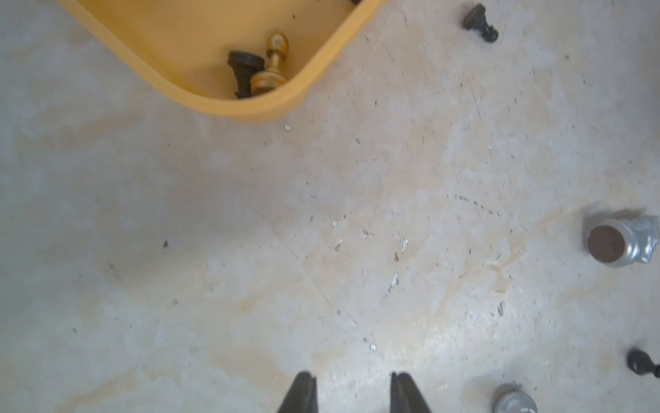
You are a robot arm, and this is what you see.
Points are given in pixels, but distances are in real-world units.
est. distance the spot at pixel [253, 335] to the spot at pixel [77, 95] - 168 mm.
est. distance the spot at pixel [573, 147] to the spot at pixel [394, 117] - 129 mm.
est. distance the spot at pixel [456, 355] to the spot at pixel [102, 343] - 217 mm.
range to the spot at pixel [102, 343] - 197 mm.
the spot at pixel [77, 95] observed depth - 193 mm.
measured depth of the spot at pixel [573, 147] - 220 mm.
